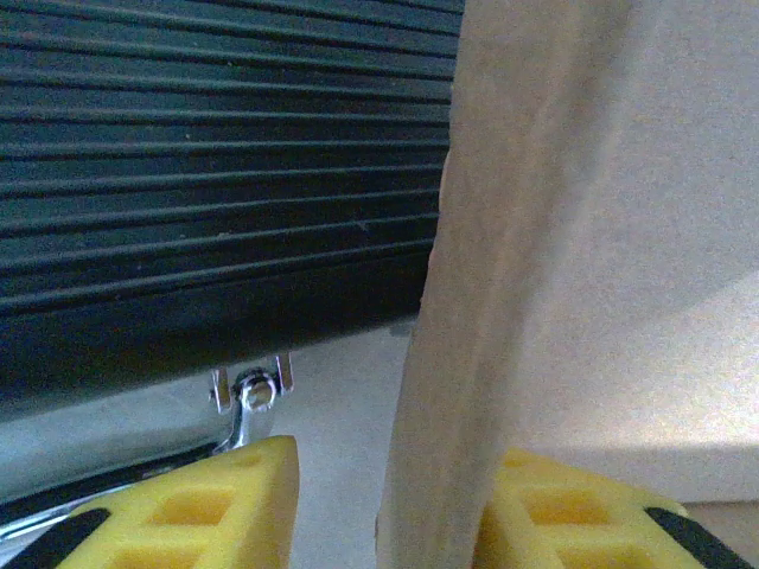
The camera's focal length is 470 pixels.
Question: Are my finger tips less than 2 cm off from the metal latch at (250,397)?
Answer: no

